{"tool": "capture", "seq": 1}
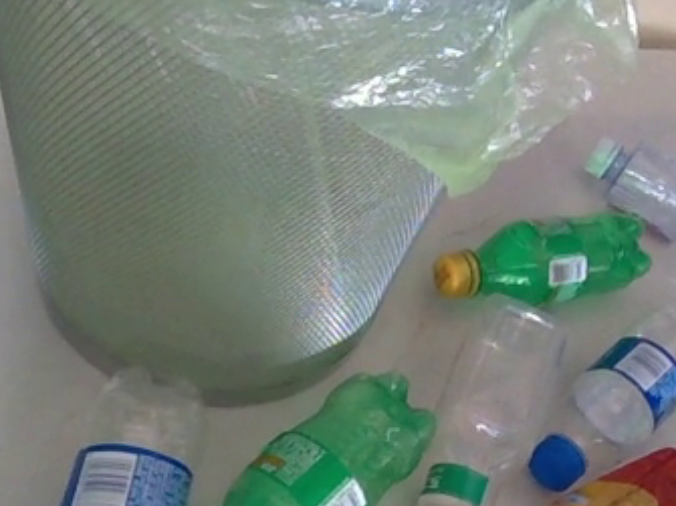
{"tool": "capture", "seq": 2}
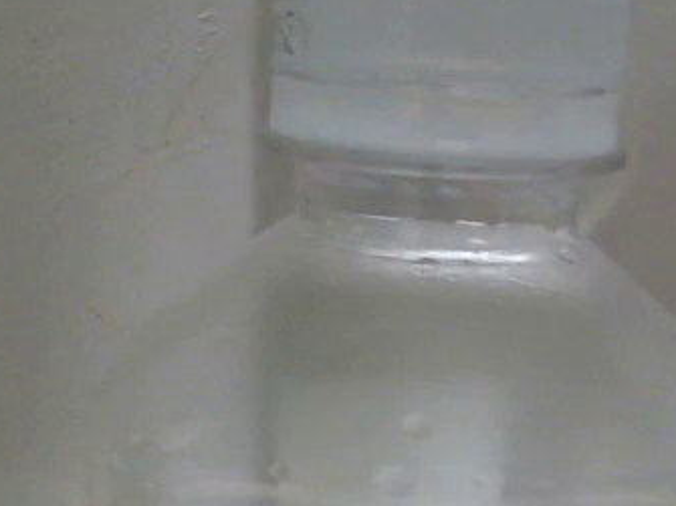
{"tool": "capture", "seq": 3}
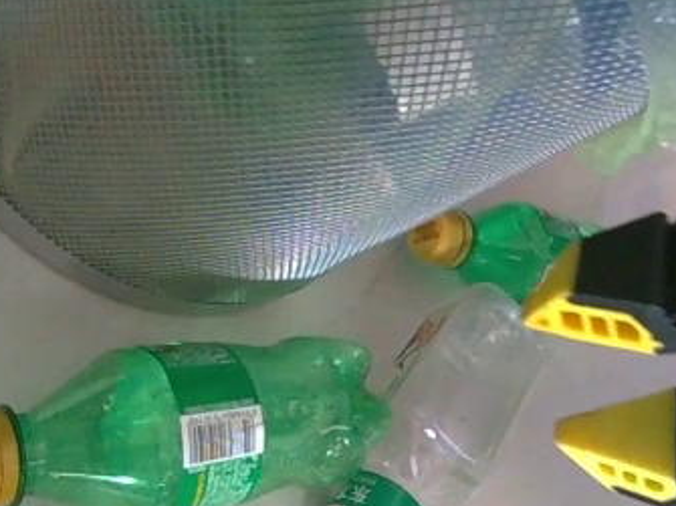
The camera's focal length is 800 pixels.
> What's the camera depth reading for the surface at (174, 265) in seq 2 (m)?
About 0.108 meters
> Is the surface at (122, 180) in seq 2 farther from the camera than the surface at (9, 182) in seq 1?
No
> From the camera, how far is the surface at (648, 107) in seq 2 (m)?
About 0.099 meters
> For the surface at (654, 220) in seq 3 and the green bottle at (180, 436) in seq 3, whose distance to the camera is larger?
The surface at (654, 220) in seq 3
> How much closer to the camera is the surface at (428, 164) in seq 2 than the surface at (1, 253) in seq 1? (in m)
0.412 meters
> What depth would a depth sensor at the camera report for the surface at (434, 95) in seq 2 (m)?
About 0.073 meters
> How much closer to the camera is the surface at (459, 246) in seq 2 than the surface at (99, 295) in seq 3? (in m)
0.245 meters
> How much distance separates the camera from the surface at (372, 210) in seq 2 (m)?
About 0.078 meters
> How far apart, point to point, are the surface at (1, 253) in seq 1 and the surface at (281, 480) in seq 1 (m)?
About 0.236 meters
